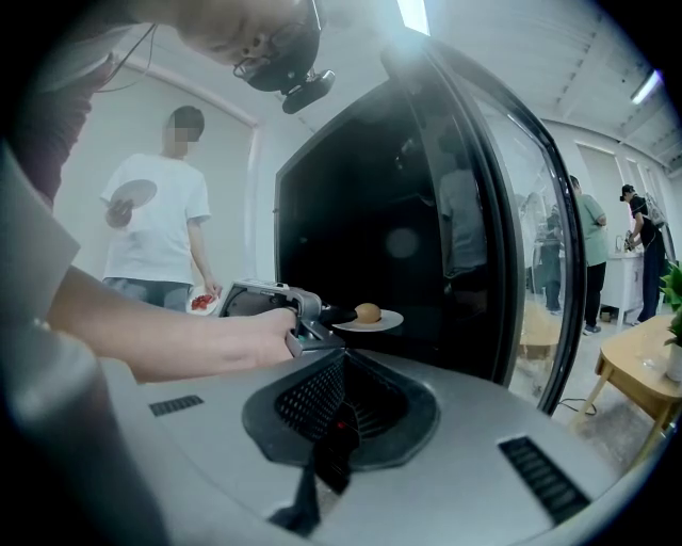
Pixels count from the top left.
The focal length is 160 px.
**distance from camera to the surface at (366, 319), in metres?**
0.287 metres from the camera.

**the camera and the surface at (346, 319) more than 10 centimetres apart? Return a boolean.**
True

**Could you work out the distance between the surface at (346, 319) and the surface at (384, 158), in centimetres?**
About 27.6 centimetres.

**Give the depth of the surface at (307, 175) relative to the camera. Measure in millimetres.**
Its depth is about 310 millimetres.

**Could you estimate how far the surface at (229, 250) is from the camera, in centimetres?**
About 121.7 centimetres.

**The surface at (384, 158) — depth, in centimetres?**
24.4 centimetres from the camera.

